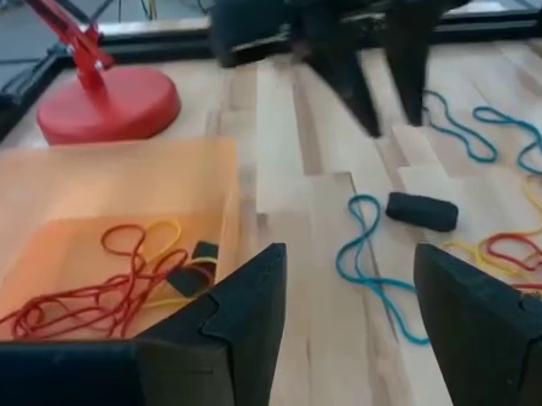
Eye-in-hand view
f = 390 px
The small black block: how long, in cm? 5.3
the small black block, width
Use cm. 2.5
